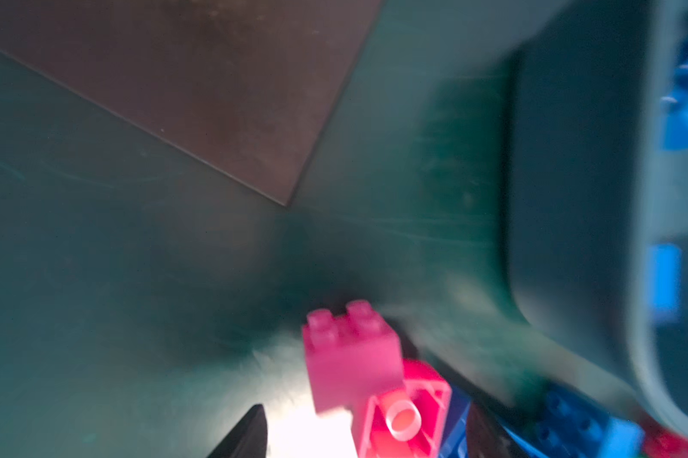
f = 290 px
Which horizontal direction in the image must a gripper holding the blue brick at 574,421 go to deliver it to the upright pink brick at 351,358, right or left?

left

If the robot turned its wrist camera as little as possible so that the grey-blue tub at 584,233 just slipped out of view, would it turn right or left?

left

